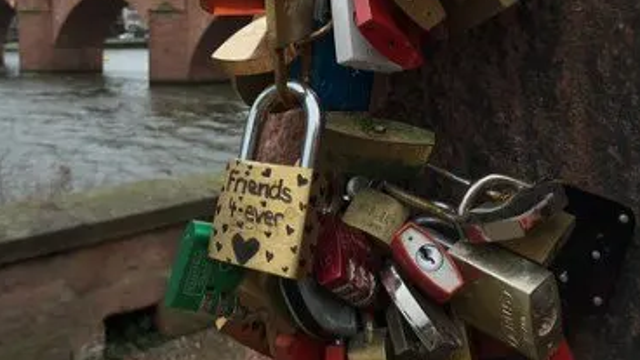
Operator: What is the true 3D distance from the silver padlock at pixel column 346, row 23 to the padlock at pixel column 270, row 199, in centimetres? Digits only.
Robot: 7.5
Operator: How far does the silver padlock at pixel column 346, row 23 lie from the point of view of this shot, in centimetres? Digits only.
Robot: 57.1
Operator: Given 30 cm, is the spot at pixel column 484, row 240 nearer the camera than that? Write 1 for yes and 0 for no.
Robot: 0
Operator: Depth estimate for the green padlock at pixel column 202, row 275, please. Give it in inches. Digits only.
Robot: 23.6
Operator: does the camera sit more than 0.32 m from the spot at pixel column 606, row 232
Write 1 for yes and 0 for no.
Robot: 1
